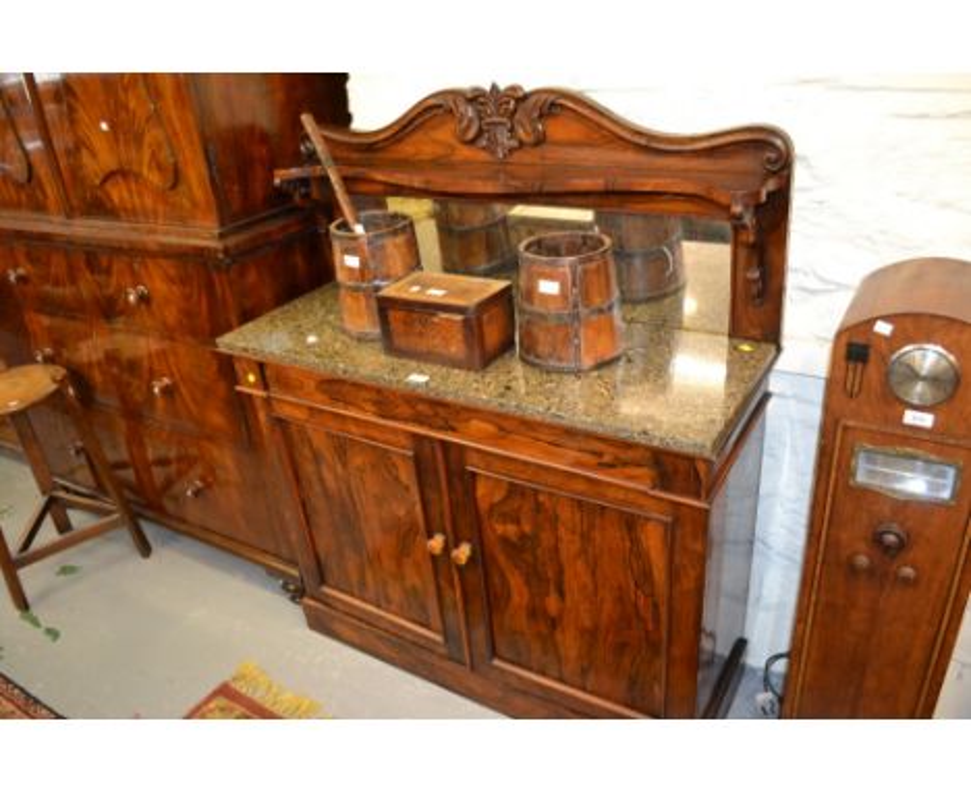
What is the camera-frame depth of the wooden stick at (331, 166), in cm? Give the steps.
Opposite edges: (305, 112), (358, 234)
True size parallel to the image plane ≈ 29.1 cm
Size in the image = √((358 − 305)² + (234 − 112)²) = 133 px
Focal length ≈ 770 px
Depth = focal length × true size / size in the image = 770 × 29.1 / 133 = 168.5 cm
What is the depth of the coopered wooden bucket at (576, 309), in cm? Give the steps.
Opposite edges: (572, 230), (572, 372)
True size parallel to the image plane ≈ 26.3 cm
Size in the image = 372 − 230 = 142 px
Depth = focal length × true size / size in the image = 770 × 26.3 / 142 = 142.6 cm
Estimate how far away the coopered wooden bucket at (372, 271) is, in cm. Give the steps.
Opposite edges: (375, 210), (375, 339)
True size parallel to the image plane ≈ 27.8 cm
Size in the image = 339 − 210 = 129 px
Depth = focal length × true size / size in the image = 770 × 27.8 / 129 = 165.9 cm
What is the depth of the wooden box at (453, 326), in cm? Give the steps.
Opposite edges: (379, 322), (515, 323)
True size parallel to the image plane ≈ 26.9 cm
Size in the image = √((515 − 379)² + (323 − 322)²) = 136 px
Depth = focal length × true size / size in the image = 770 × 26.9 / 136 = 152.3 cm
